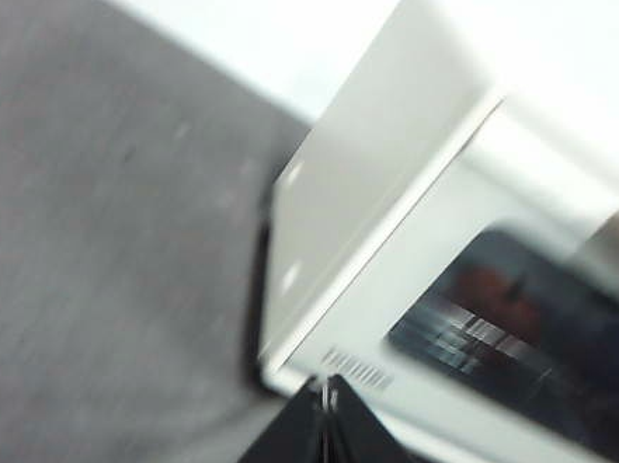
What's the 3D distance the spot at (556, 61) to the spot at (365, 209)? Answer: Around 47.8 centimeters
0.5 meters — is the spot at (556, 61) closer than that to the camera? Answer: No
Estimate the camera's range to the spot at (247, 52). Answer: Around 69.2 centimeters
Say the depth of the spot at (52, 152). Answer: Around 41.6 centimeters
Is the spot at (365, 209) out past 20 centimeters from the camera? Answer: Yes
